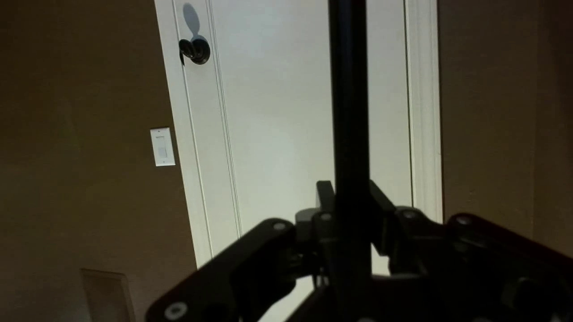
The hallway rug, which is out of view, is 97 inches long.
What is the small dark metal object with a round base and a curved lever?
a door handle
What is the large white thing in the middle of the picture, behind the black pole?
It is a white door.
distance the pole seen at <350, 112> and the surface at <304, 114>
No need to be exact.
about 71 cm
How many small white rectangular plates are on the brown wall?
one
The surface at <34, 83> vs the pole seen at <350, 112>, which is nearer the lens?
the pole seen at <350, 112>
Which is closer: the surface at <104, 29>, the surface at <4, 204>?
the surface at <104, 29>
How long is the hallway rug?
97 inches
